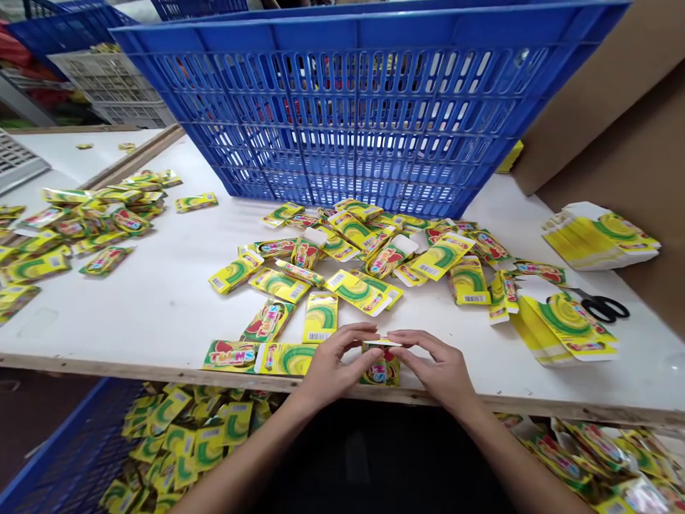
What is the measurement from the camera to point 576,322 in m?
0.342

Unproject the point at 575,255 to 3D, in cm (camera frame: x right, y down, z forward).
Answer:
(47.5, -0.3, 48.1)

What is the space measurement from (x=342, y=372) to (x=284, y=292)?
216 millimetres

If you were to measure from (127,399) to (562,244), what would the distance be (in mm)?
1248

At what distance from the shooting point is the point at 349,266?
50.6cm

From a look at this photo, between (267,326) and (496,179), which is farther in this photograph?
(496,179)

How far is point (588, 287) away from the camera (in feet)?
1.492

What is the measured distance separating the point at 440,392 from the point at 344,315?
0.198 m

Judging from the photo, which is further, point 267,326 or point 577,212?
point 577,212

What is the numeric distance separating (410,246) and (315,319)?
0.806 ft

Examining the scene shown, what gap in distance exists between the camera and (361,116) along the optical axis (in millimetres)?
376

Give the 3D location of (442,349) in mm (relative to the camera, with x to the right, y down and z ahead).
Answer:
(125, 154, 292)

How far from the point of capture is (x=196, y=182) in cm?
72.6

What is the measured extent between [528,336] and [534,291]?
9.8 cm

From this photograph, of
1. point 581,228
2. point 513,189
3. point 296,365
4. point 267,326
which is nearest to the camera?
point 296,365

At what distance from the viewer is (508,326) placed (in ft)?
1.329

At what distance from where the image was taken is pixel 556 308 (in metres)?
0.362

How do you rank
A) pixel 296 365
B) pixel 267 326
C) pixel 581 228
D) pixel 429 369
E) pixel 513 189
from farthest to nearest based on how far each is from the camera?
pixel 513 189 > pixel 581 228 > pixel 267 326 > pixel 296 365 > pixel 429 369

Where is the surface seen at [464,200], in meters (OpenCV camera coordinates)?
(0.270, -0.166, 0.515)

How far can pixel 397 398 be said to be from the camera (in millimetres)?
315

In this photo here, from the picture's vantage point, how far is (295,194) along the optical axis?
0.611 meters

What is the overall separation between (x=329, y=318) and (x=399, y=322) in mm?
127

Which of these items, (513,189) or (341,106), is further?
(513,189)
